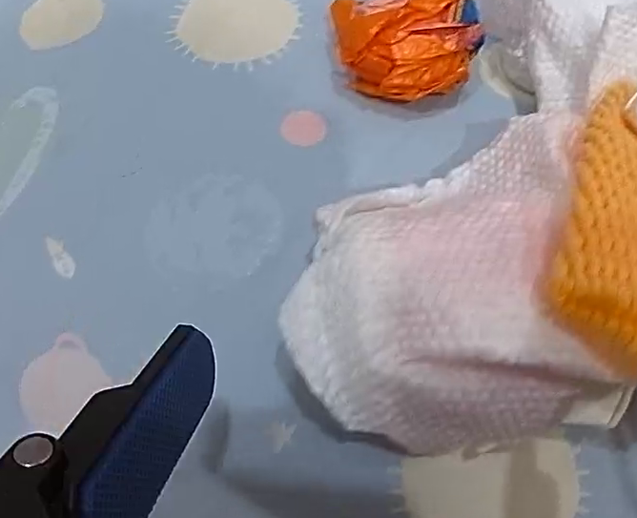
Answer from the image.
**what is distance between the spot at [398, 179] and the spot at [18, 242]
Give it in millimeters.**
153 mm

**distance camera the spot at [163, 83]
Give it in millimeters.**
247 mm

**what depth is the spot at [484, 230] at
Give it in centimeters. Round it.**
16 cm

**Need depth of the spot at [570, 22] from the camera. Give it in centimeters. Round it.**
21 cm

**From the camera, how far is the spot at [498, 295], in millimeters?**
147 mm

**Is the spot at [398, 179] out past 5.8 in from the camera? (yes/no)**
Yes

